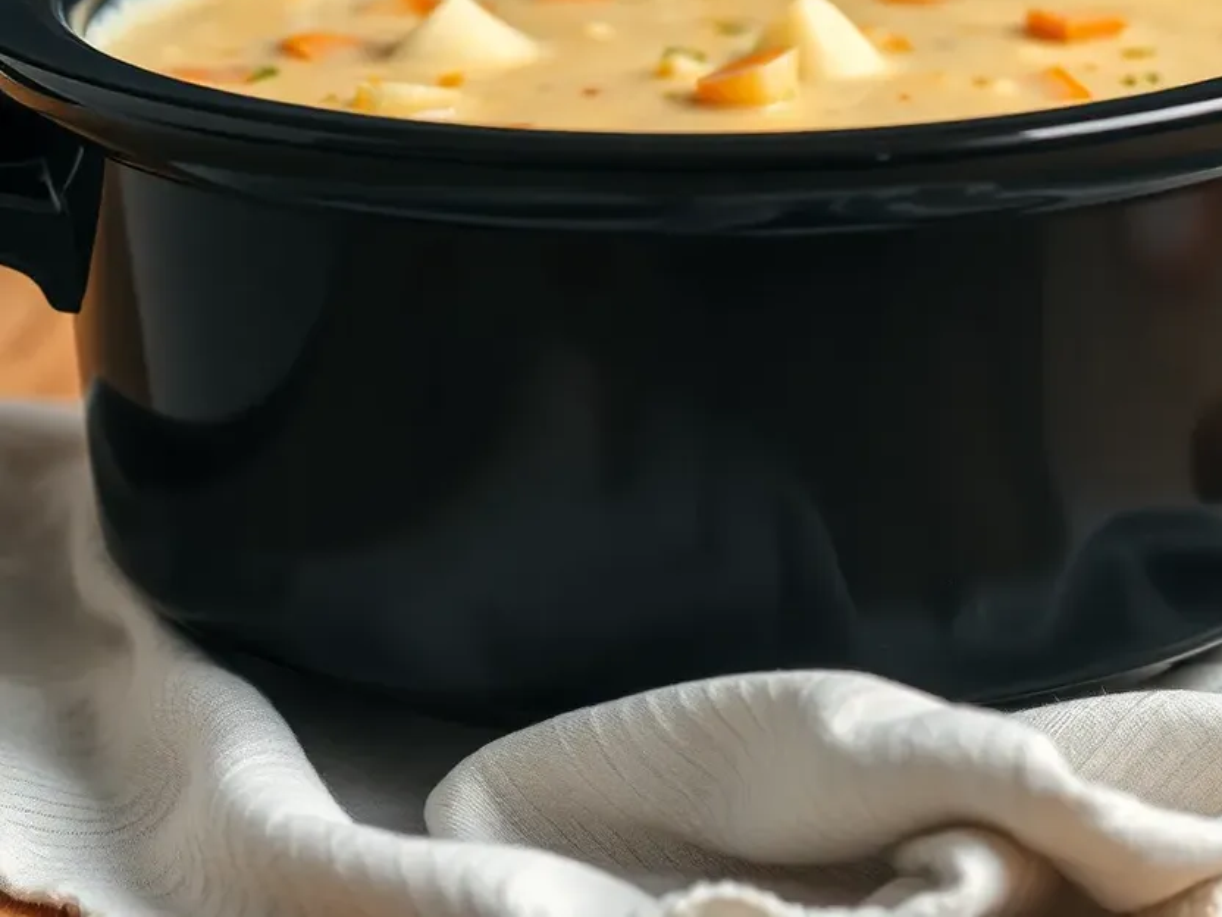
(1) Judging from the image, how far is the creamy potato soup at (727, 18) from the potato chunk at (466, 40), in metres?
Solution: That's roughly 0.066 metres.
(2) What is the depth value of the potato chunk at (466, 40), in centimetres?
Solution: 74.2 centimetres, roughly.
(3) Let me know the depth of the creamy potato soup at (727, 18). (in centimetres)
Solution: Maybe 78.6 centimetres.
